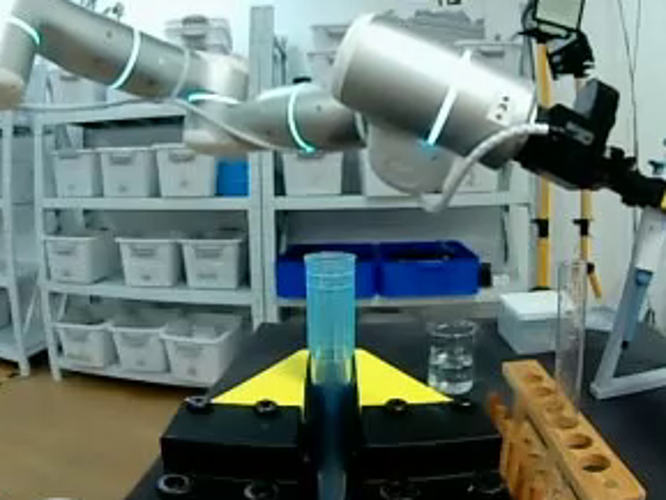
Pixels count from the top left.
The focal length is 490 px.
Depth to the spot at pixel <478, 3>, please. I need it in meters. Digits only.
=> 2.336
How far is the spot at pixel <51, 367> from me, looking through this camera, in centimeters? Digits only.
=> 224.5
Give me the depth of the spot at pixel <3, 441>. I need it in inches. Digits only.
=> 61.4
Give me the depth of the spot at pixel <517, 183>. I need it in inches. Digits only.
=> 91.2
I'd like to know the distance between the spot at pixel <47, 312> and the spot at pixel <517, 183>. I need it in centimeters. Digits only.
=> 249.1
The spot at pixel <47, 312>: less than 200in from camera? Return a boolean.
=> true
